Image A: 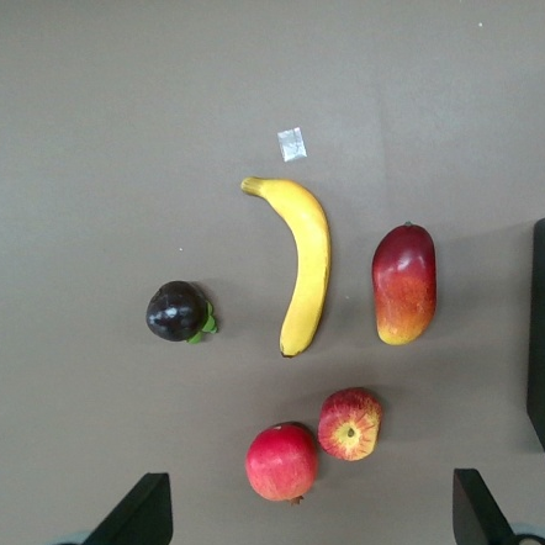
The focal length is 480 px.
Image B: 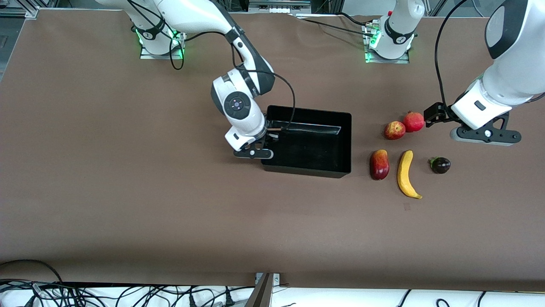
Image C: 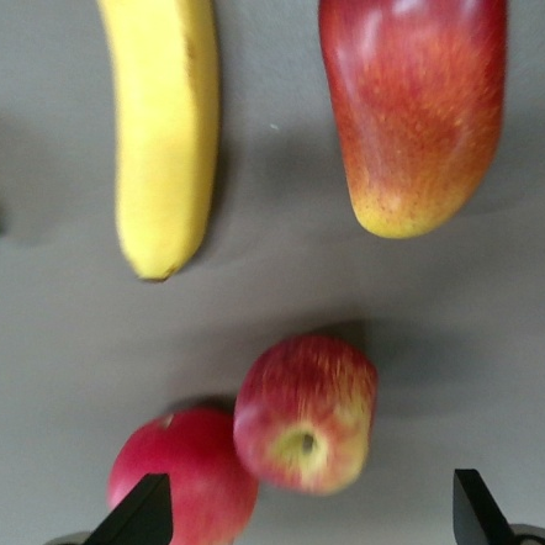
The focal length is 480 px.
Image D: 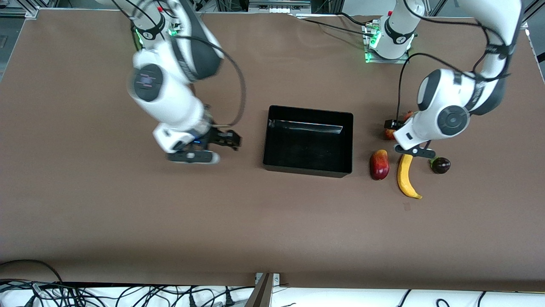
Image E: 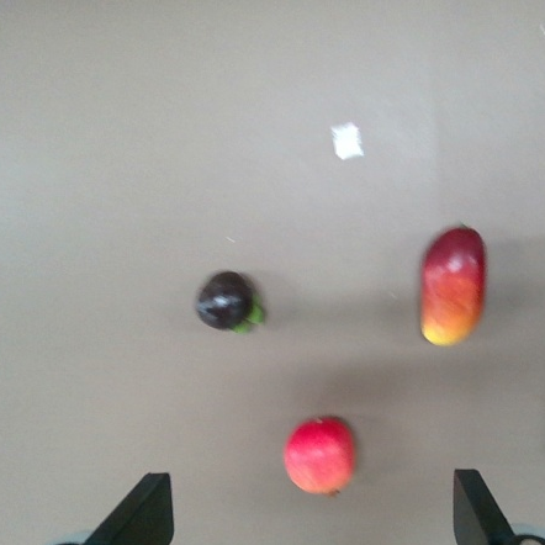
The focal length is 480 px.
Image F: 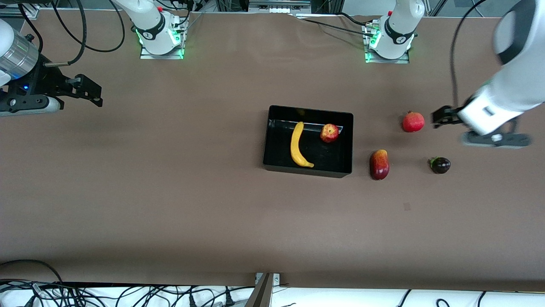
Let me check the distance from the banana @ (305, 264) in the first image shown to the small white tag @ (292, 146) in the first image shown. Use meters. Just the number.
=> 0.123
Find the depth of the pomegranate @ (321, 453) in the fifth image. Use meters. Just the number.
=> 0.489
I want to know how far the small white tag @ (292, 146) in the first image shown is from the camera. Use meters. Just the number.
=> 0.485
